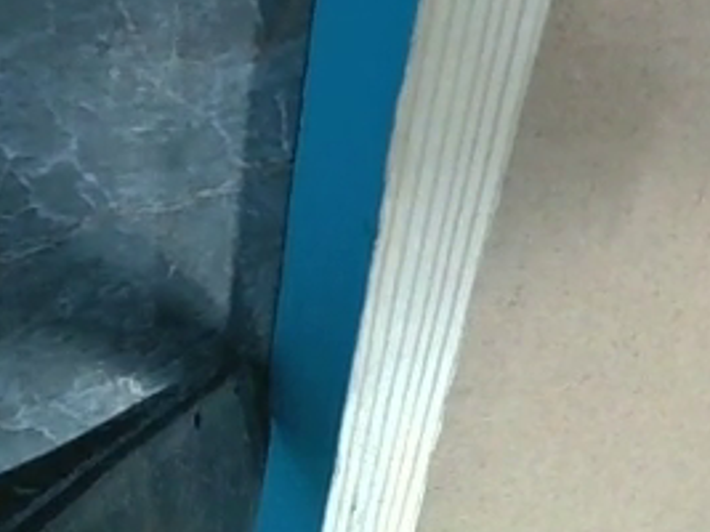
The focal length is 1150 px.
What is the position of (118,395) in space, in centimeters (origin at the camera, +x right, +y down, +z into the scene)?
(-2.8, 1.6, 15.0)

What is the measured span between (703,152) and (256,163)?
65mm

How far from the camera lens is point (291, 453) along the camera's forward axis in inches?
6.19

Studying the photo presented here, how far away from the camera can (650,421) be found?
0.656 feet

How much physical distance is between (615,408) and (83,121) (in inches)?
4.20

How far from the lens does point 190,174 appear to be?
131mm

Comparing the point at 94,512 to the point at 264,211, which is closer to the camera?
the point at 94,512

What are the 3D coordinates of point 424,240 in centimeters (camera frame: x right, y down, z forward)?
(0.8, -0.3, 13.6)

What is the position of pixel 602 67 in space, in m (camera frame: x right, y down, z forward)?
(0.031, -0.025, 0.140)

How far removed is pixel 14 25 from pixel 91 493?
1.69 inches

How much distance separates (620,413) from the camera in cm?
19.3

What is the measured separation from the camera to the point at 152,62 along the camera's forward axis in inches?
4.73

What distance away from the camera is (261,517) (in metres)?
0.168

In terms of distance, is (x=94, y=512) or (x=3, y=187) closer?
(x=94, y=512)

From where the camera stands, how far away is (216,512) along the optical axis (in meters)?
0.133

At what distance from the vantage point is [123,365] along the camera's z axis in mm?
147

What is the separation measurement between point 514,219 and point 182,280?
0.137 ft

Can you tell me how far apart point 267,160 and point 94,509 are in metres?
0.046

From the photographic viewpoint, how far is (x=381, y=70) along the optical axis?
0.122m

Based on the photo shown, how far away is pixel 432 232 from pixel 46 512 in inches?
2.16
